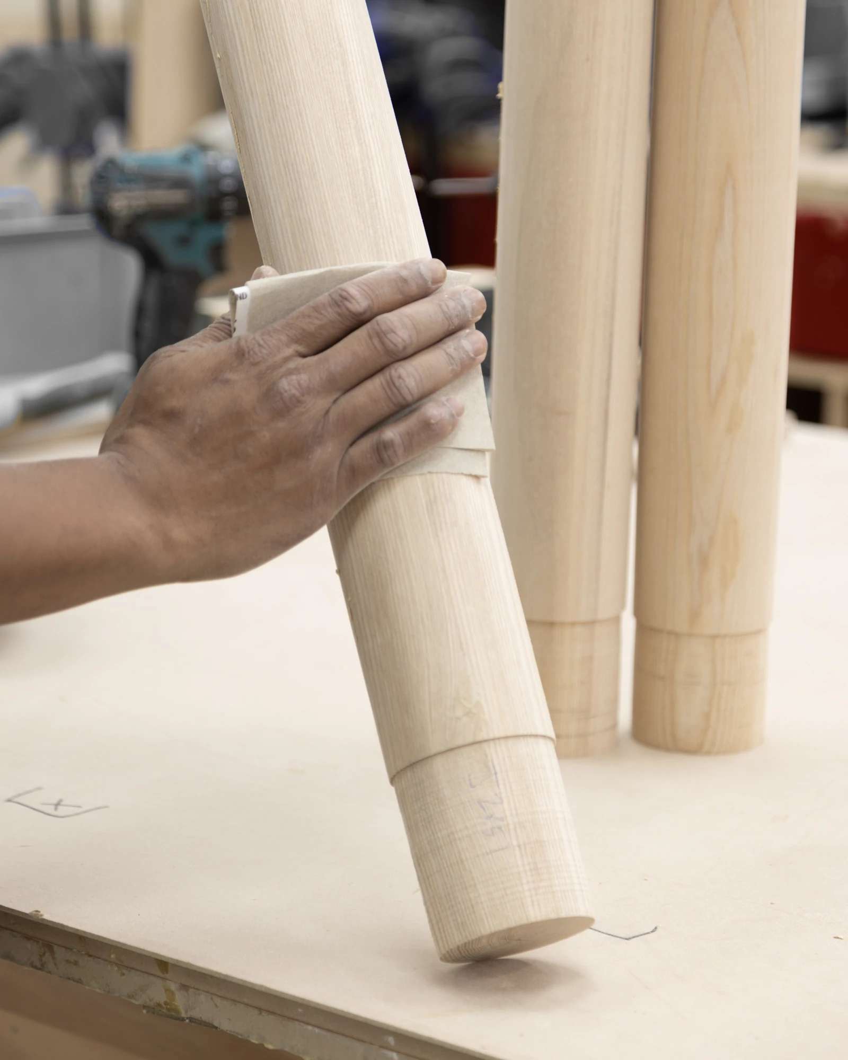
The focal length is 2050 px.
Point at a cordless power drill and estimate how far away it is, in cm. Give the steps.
Location: (167, 228)
Opposite edges: (163, 344), (174, 149)
Size in the image = √((174 − 163)² + (344 − 149)²) = 195 px
True size ≈ 18.2 cm
Distance from the camera = focal length × true size / size in the image = 2050 × 18.2 / 195 = 191.3 cm
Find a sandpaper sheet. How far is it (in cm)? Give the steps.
Location: (467, 387)
Opposite edges: (251, 281), (493, 448)
Size in the image = √((493 − 251)² + (448 − 281)²) = 294 px
True size ≈ 12.7 cm
Distance from the camera = focal length × true size / size in the image = 2050 × 12.7 / 294 = 88.6 cm
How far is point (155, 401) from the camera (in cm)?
86.4
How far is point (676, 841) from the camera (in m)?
0.994
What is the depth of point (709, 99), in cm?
101.2
